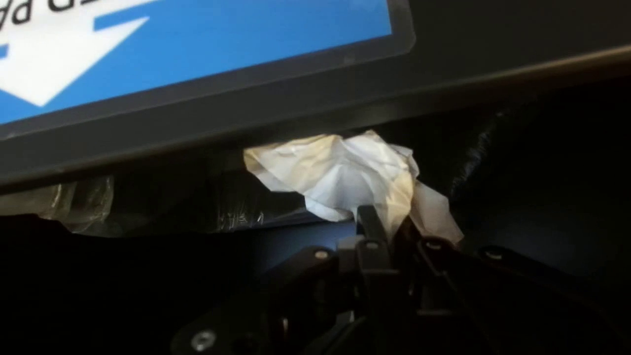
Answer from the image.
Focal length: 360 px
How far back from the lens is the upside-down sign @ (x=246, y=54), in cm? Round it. Somewhere near 13 cm.
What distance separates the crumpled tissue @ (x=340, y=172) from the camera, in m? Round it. Close to 0.17 m.
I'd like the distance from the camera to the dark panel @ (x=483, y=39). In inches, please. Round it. It's about 4 in away.
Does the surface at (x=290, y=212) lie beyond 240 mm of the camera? yep
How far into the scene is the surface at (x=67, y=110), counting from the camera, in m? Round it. The surface at (x=67, y=110) sits about 0.14 m away.
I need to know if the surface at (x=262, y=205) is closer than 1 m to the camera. yep
